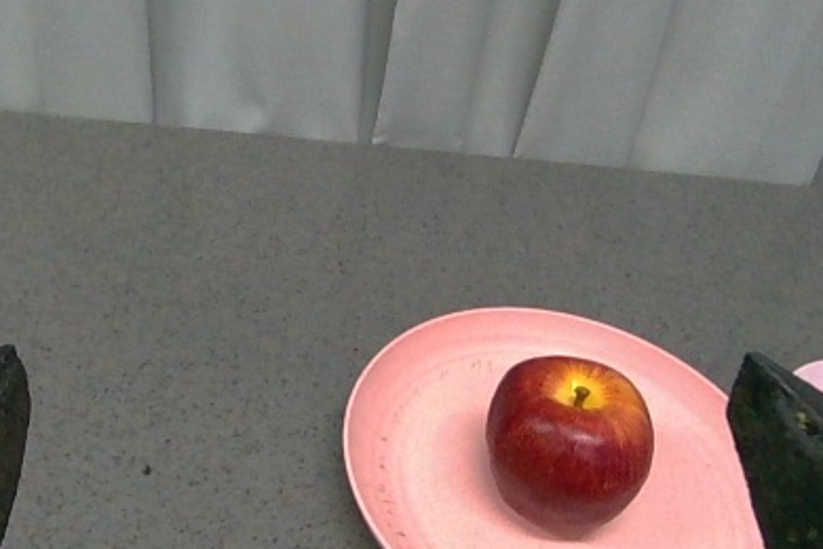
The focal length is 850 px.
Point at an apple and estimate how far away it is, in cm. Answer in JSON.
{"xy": [570, 421], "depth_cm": 38.8}
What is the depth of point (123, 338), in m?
0.532
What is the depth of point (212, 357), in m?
0.523
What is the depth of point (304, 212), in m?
0.666
